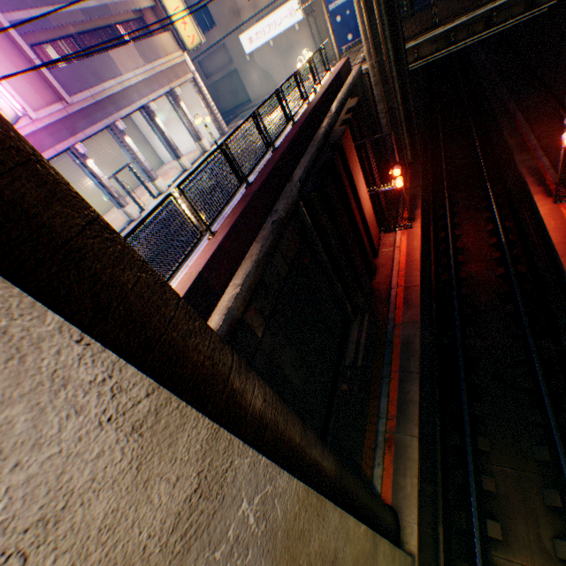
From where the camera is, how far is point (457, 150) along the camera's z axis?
65.4 feet

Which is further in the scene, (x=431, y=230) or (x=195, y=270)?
(x=431, y=230)

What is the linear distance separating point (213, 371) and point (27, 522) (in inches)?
54.2

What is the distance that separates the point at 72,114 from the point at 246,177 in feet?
38.3

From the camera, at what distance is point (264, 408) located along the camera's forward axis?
291cm

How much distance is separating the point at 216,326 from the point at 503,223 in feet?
48.5

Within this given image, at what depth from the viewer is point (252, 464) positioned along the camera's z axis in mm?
2082

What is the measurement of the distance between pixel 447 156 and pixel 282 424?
2294 centimetres

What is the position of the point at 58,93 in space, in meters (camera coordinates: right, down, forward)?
(-10.15, -8.59, 12.81)

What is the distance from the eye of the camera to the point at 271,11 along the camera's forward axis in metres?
24.2

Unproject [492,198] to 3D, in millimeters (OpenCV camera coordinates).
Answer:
(10867, -4388, 14703)

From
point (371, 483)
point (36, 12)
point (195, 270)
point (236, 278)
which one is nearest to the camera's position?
point (195, 270)

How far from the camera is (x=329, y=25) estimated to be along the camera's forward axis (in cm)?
1627

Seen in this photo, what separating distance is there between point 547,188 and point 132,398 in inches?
678

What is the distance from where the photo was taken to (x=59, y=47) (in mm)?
14570

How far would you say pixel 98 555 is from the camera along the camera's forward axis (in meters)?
1.20

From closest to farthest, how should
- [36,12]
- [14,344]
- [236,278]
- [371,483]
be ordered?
[14,344], [236,278], [371,483], [36,12]

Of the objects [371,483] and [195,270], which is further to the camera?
[371,483]

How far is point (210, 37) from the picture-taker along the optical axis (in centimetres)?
2702

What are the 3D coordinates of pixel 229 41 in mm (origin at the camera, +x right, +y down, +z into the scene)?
(-5054, -22850, 26734)

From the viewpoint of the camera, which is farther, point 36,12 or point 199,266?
point 36,12

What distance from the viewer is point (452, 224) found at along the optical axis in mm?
15133

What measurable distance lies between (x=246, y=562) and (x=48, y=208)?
2.55 meters
